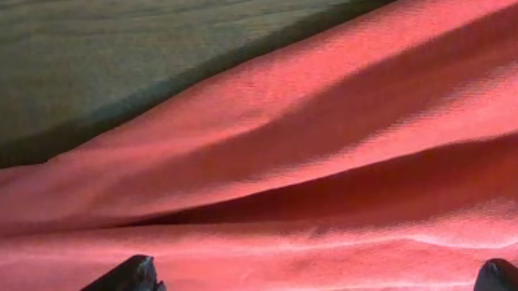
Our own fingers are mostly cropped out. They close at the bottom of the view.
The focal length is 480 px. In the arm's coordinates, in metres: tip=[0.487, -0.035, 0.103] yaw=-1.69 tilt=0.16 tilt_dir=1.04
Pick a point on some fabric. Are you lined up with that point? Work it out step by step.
Fabric: pixel (515, 121)
Spot straight below the gripper: (354, 103)
Offset right in the image ≈ 0.062 m
Offset up in the image ≈ -0.005 m
Image right, in the arm's axes = (cos(yaw), sin(yaw)) = (cos(-1.69), sin(-1.69)) = (-0.119, -0.993)
Image up, in the arm's axes = (-sin(yaw), cos(yaw)) = (0.993, -0.119)
Move = offset right × image right + offset up × image up = 0.062 × (-0.119, -0.993) + (-0.005) × (0.993, -0.119) = (-0.012, -0.061) m
Target = tip + move = (0.487, -0.035) + (-0.012, -0.061) = (0.475, -0.096) m
Distance to move = √((-0.012)² + (-0.061)²) = 0.062 m
Lined up (within 0.02 m)? 0.062 ≥ 0.02, so no
